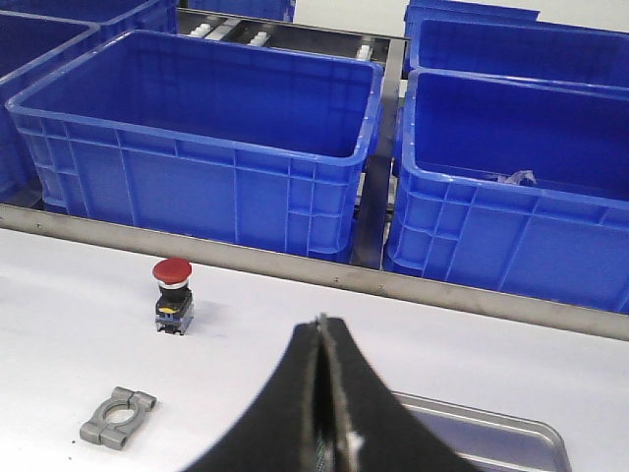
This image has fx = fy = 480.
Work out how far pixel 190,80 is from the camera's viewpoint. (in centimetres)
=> It's about 82.4 centimetres away.
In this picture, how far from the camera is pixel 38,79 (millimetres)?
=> 668 millimetres, roughly.
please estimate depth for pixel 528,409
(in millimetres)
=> I'd estimate 475 millimetres.
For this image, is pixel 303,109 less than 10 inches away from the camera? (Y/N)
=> N
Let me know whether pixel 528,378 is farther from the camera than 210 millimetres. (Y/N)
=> Y
